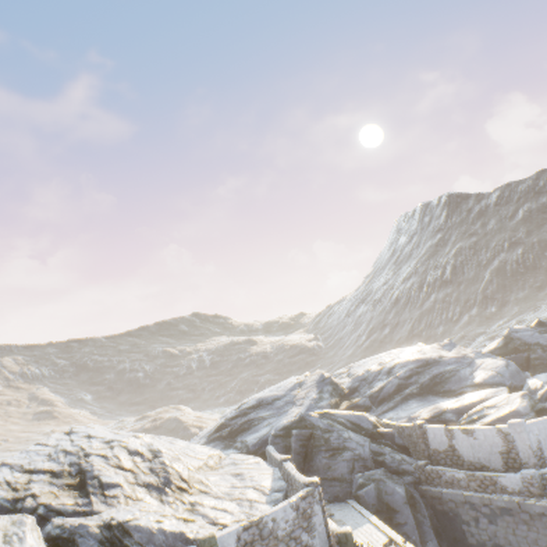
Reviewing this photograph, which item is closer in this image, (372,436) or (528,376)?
(372,436)

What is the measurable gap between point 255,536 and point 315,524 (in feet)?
10.8

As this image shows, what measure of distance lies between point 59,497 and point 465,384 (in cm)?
3045

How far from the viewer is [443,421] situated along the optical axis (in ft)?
108

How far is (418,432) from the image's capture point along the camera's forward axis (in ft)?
95.7

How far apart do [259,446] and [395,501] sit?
10057mm

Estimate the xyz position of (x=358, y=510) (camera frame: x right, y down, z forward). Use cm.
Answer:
(435, 1239, 2575)

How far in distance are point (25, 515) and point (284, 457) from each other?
1349 centimetres

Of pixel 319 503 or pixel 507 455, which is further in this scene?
pixel 507 455

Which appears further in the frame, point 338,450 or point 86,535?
point 338,450

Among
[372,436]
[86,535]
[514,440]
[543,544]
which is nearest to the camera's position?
[86,535]

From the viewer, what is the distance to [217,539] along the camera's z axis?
54.5ft

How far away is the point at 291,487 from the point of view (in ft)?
80.5

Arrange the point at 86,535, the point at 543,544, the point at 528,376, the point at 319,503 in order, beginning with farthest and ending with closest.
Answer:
the point at 528,376
the point at 543,544
the point at 319,503
the point at 86,535

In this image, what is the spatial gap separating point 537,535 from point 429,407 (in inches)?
489

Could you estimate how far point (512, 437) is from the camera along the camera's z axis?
2465 centimetres

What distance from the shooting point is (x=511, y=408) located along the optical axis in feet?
97.5

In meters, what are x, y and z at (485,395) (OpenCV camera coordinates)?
(15.23, 8.66, 34.91)

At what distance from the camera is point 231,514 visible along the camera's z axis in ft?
72.9

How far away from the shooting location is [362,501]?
88.9 ft

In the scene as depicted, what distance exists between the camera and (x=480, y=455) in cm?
2620

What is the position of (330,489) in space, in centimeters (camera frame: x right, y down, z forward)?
(323, 1270, 2871)

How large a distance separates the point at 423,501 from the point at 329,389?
39.8 feet
